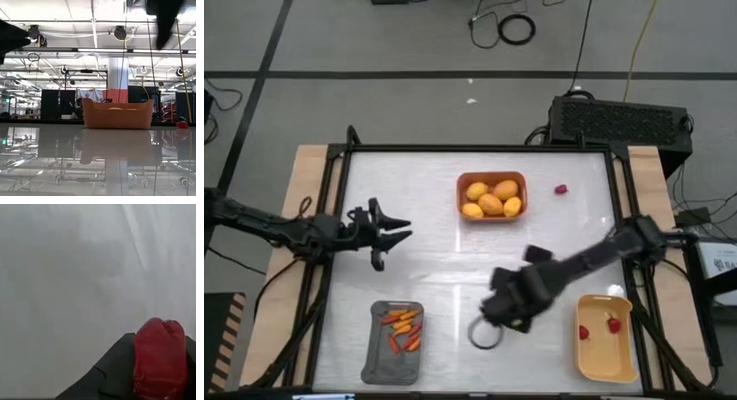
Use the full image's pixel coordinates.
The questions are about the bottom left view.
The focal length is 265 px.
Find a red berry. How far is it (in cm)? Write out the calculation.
Position in the image: (159, 362)
Endpoints: (135, 364), (186, 364)
Span in the image = 186 - 135 = 51 px
Real span ≈ 1.6 cm
Distance from the camera = focal length · real span / span in the image = 265 · 1.6 / 51 = 8.3 cm
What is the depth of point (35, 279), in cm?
22.2
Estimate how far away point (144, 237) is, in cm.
23.8
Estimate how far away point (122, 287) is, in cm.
24.4
